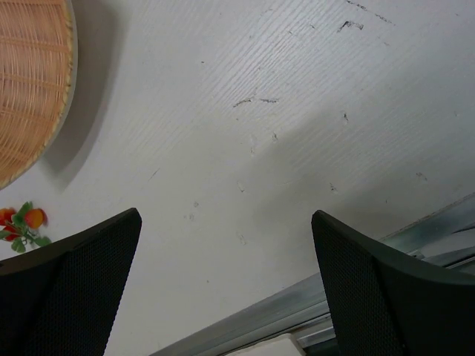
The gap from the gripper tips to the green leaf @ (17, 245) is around 17 inches.
